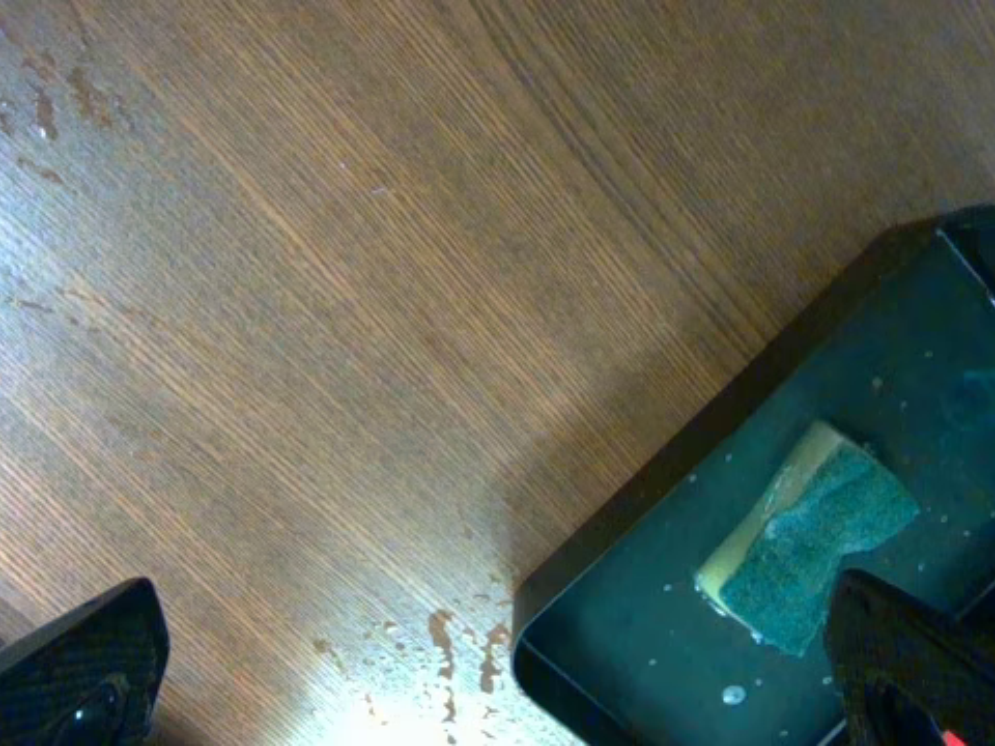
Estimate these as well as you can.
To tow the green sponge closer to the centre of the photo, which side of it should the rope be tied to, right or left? left
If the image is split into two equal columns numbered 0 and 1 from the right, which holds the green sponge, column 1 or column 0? column 0
